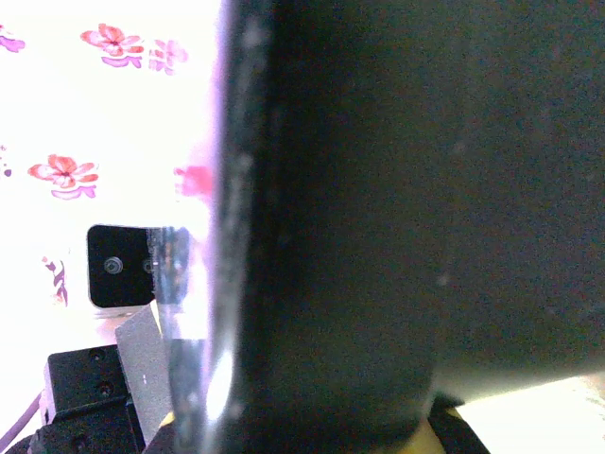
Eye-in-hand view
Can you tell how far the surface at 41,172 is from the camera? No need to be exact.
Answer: The range from the camera to the surface at 41,172 is 66 centimetres.
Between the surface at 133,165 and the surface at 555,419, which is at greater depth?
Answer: Comparing the surface at 133,165 with the surface at 555,419, the object at greater depth is the surface at 133,165.
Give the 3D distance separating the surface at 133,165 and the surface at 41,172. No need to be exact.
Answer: The actual distance between the surface at 133,165 and the surface at 41,172 is close to 16 centimetres.
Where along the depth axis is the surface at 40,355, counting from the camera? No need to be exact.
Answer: The z-distance from the camera to the surface at 40,355 is 64 centimetres.
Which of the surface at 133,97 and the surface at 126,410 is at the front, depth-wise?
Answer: Between the surface at 133,97 and the surface at 126,410, the one that comes first in depth is the surface at 126,410.
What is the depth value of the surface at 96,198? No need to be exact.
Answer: Measured from the camera, the surface at 96,198 is 69 centimetres away.
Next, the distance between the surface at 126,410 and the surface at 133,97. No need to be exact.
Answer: As the crow flies, the surface at 126,410 to the surface at 133,97 is 74 centimetres.
